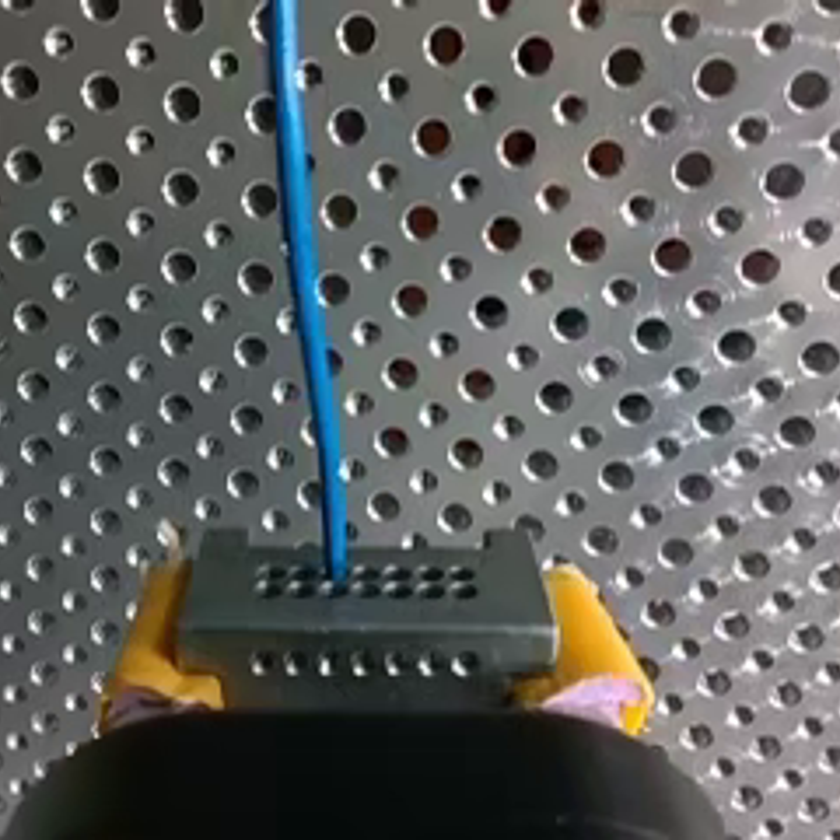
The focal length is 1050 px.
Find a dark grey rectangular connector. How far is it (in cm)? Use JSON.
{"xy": [411, 638], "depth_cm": 11.3}
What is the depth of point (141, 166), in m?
0.26
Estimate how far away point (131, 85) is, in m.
0.25
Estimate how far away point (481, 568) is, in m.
0.12
